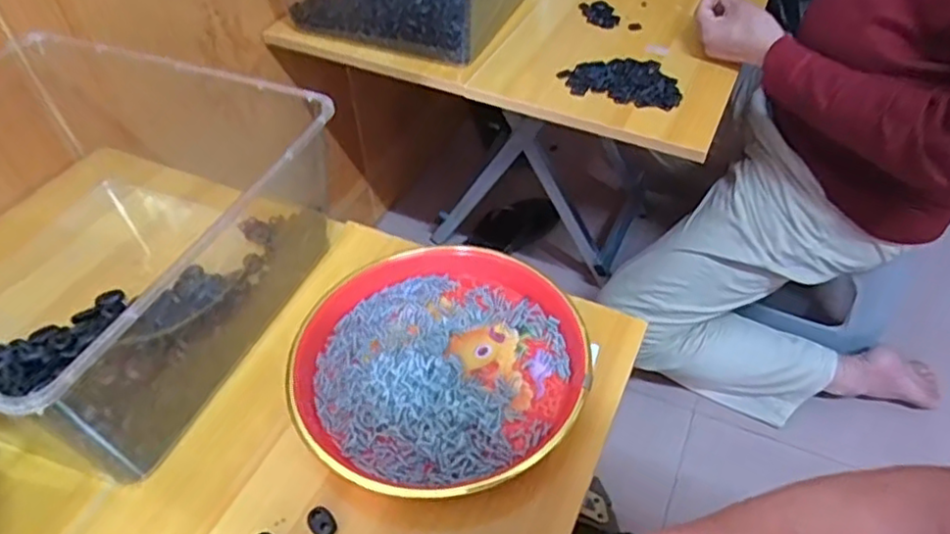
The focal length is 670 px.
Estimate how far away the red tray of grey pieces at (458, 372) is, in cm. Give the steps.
Endpoints: (285, 376), (591, 376)
Physical span: about 24.1 cm
Span in the image = 591 - 285 = 306 px
Distance = focal length * physical span / span in the image = 670 * 24.1 / 306 = 52.8 cm
